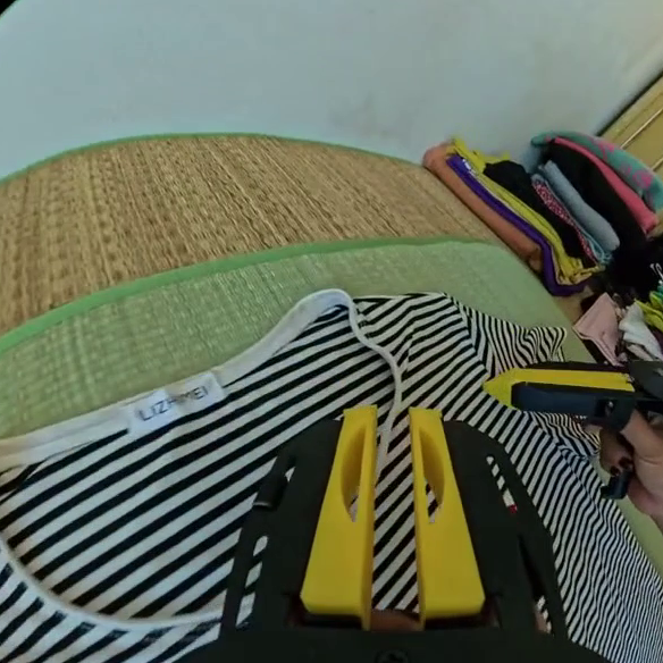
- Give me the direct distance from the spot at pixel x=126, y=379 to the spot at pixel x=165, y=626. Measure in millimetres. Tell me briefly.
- It comes to 137 millimetres.
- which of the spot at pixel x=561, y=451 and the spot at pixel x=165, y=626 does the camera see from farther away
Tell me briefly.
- The spot at pixel x=561, y=451, it's more distant.
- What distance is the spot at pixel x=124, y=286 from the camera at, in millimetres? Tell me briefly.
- 218 millimetres from the camera.
